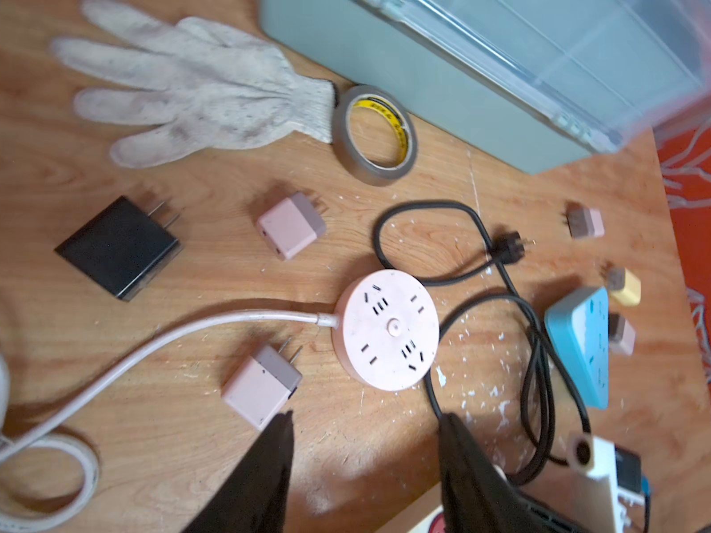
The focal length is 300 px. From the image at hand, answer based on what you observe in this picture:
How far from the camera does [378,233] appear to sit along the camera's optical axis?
308 millimetres

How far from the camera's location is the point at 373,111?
0.336 m

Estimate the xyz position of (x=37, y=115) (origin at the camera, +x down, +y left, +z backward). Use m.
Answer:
(-0.100, 0.225, -0.213)

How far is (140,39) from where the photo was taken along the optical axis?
0.786 ft

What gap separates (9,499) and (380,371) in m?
0.240

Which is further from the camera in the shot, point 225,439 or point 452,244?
point 452,244

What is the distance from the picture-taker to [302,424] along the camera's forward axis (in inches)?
10.02

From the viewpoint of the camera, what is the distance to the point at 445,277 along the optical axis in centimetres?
34.2

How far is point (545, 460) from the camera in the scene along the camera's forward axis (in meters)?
0.334

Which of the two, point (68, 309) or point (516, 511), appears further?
point (68, 309)

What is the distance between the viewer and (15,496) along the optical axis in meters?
0.182

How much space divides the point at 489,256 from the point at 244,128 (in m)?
0.307

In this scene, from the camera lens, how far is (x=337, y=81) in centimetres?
31.8

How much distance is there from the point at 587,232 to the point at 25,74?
2.062 ft

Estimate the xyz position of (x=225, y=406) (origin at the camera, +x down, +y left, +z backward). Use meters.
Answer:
(0.101, 0.099, -0.234)

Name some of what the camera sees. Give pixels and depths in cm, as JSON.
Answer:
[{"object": "loose pink adapter", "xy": [261, 386], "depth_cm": 22.2}, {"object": "round pink socket", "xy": [385, 330], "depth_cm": 26.8}]

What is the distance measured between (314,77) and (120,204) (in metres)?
0.214

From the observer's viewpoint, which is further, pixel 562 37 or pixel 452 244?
pixel 452 244
